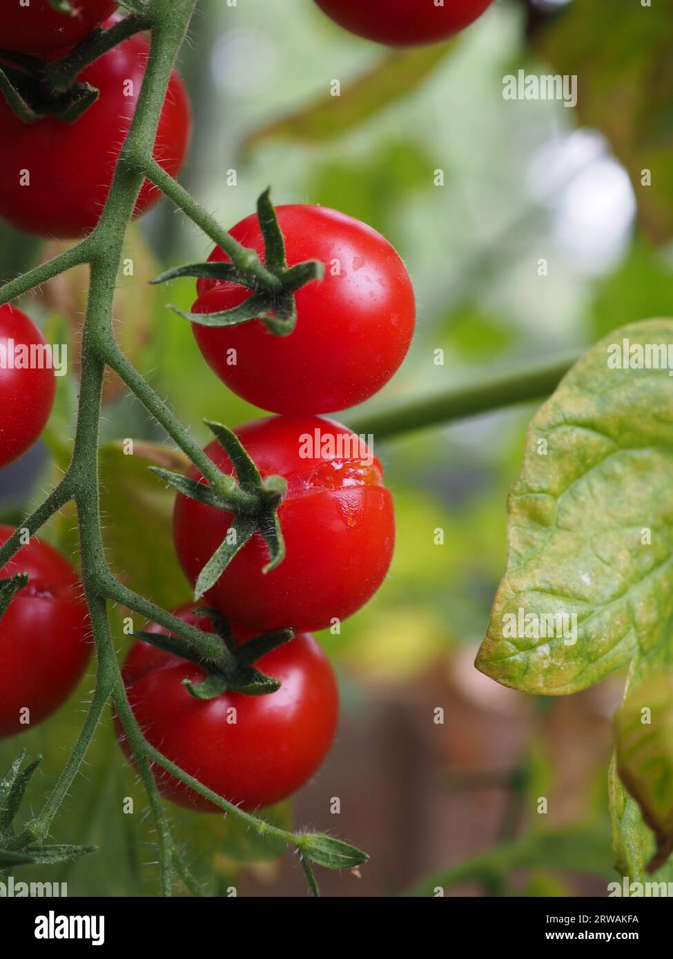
1. I need the width of the green calyx at <239, 503>. A rough figure will do. Tell me briefly.
About 2 cm.
2. Before I do anything, I need to know how wide the red cherry tomato at <326, 317> is. A rough figure will do. Tell me briefly.
Around 3 cm across.
3. What's the spatial distance between the red cherry tomato at <326, 317> and the green calyx at <239, 503>? A rough figure will do. Tell me briefly.
Roughly 3 cm.
